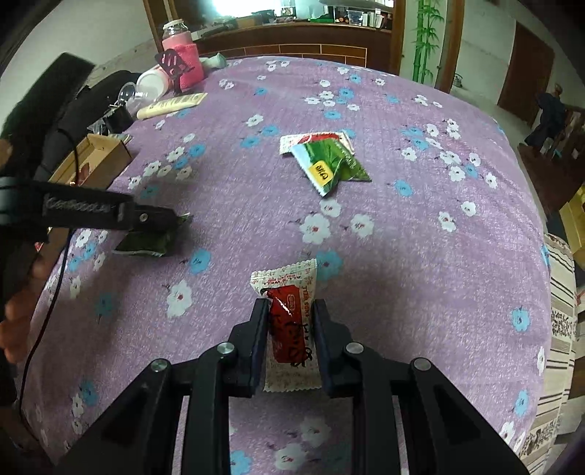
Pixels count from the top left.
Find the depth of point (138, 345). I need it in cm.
approx. 12.4 cm

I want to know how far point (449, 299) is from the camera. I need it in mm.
approx. 122 mm

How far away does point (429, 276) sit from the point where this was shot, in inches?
approx. 5.2 in

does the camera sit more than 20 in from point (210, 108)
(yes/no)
no

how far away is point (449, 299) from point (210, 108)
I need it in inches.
approx. 14.7 in

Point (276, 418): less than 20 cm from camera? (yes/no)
yes

